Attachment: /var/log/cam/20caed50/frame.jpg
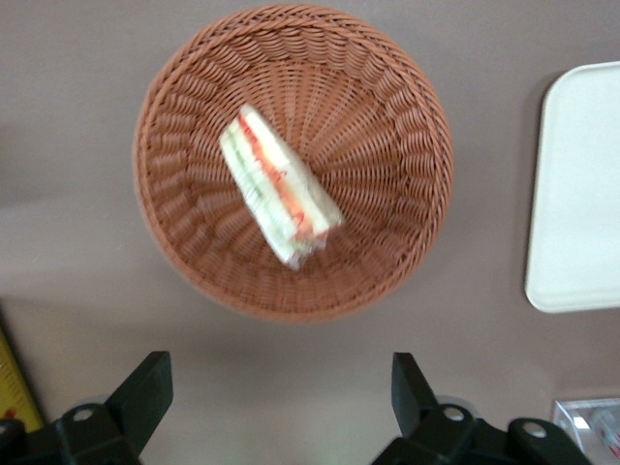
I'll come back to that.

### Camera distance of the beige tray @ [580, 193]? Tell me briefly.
The camera is 395mm from the beige tray @ [580, 193].

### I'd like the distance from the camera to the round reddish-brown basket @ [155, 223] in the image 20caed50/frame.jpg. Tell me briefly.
Its depth is about 360mm.

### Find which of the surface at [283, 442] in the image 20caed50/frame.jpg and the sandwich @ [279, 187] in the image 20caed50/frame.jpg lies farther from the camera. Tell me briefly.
The surface at [283, 442] in the image 20caed50/frame.jpg is the farther one.

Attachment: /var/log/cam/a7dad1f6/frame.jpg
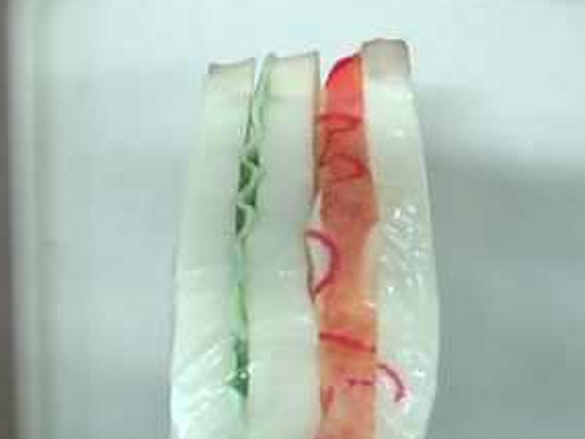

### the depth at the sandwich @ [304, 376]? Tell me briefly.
Looks like 120mm.

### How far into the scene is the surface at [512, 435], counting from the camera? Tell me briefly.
Its depth is about 280mm.

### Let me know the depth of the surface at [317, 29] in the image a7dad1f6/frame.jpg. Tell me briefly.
Estimated at 253mm.

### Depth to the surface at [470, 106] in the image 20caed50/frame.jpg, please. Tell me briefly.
369mm or so.

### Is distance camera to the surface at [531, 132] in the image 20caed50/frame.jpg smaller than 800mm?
Yes.

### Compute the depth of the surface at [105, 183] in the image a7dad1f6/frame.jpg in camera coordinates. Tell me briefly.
It's roughly 271mm from the lens.

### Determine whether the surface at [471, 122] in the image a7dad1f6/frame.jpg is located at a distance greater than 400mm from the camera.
No.

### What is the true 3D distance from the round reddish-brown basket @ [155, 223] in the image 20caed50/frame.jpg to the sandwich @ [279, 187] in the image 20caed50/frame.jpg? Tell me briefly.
Around 140mm, point to point.

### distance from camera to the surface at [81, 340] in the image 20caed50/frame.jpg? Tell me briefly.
Estimated at 472mm.

